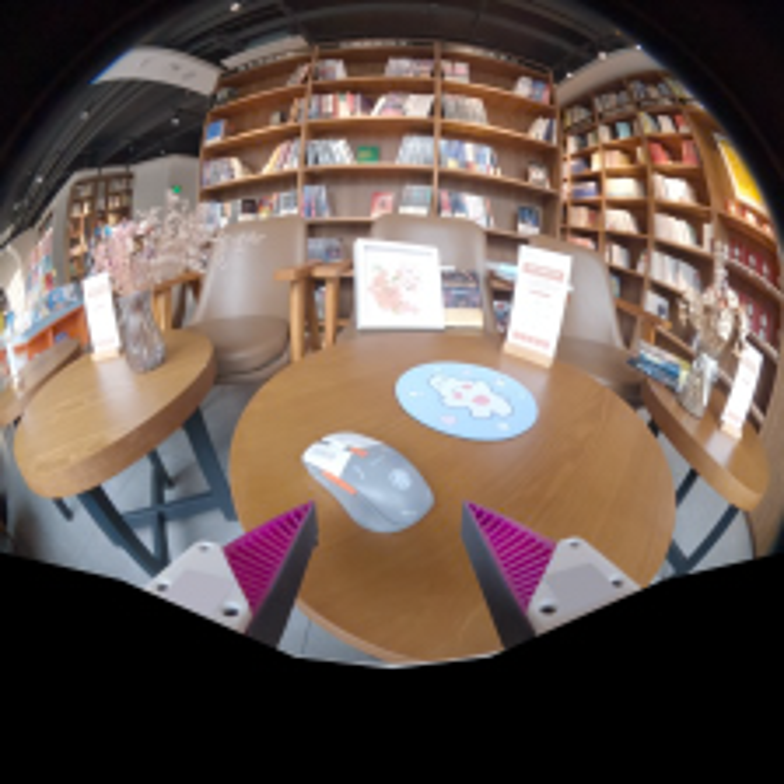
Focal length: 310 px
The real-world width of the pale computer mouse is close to 6.2 centimeters.
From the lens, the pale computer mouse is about 23.6 centimeters away.
